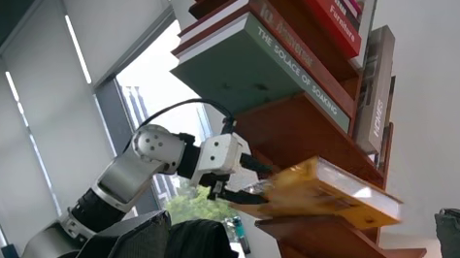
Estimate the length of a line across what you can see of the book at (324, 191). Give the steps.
Actual size ≈ 20.2 cm
Edge pixels: (255, 184), (396, 199)
Apparent size = sqrt((396 - 255)^2 + (199 - 184)^2) = 142 px
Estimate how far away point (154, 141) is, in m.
0.496
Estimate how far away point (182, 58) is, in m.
0.519
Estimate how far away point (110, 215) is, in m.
0.490
